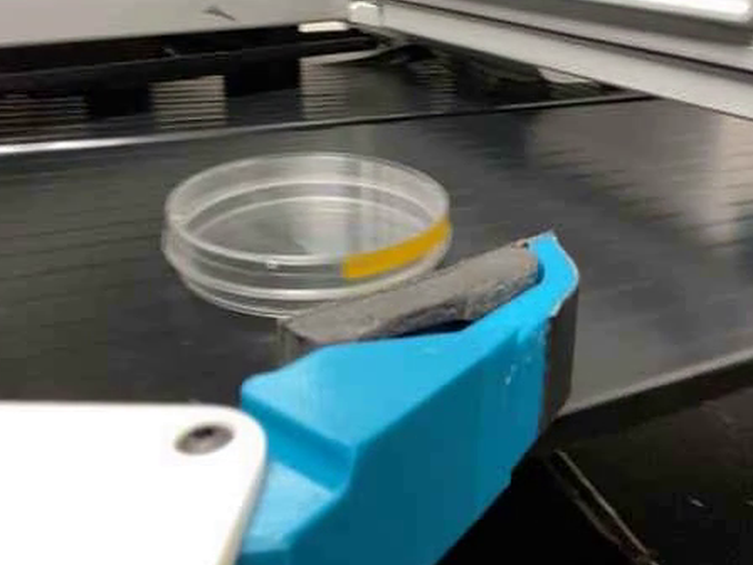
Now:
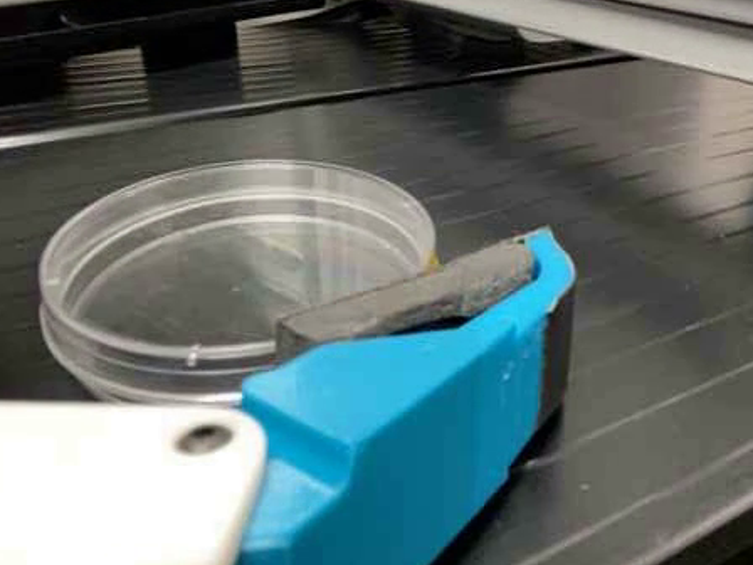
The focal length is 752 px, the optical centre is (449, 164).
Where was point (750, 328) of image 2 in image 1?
[687, 288]
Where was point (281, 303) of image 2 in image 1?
[332, 250]
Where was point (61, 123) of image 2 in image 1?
[163, 130]
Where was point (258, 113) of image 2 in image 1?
[316, 129]
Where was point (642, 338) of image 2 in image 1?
[601, 289]
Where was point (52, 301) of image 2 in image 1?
[177, 228]
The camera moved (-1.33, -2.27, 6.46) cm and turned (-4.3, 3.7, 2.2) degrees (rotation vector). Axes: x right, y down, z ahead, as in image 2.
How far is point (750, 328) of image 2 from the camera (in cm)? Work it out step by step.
Match in image 1: (687, 288)
Lens distortion: small
Corrected for the turn = (687, 288) rotated by (4.3, -3.7, -2.2) degrees = (636, 221)
Shift in x = 636 - 750 = -114 px
Pixels from centre = 636 - 449 = 187 px
Depth = (focal length * move right - pixels from centre * move ahead) / shift = (752 * (-1.33) - 187 * 6.46) / (-114) = (-1000.16 - 1208.02) / (-114) = -2208.18 / (-114) = 19.4 cm
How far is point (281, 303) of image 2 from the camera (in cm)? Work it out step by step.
Match in image 1: (332, 250)
Lens distortion: small
Corrected for the turn = (332, 250) rotated by (4.3, -3.7, -2.2) degrees = (285, 199)
Shift in y = 199 - 303 = -104 px
Pixels from centre = 199 - 164 = 35 px
Depth = (focal length * move down - pixels from centre * move ahead) / shift = (752 * (-2.27) - 35 * 6.46) / (-104) = (-1707.04 - 226.1) / (-104) = -1933.14 / (-104) = 18.6 cm
